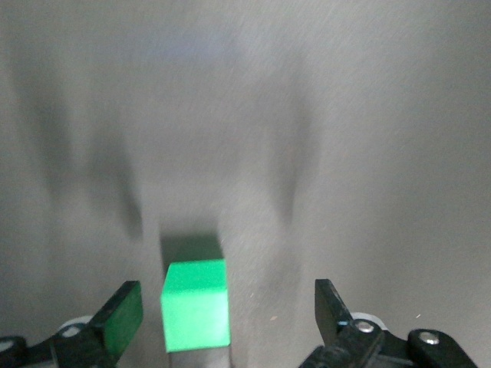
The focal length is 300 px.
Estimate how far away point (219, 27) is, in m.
0.153
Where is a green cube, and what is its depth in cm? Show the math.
Location: (196, 314)
Edge pixels: (191, 262), (198, 349)
Size in pixels = √((198 − 191)² + (349 − 262)²) = 87 px
Actual size ≈ 4.8 cm
Distance = focal length × actual size ÷ size in pixels = 300 × 4.8 ÷ 87 = 16.6 cm
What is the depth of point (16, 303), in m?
0.182
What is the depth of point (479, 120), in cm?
18.2
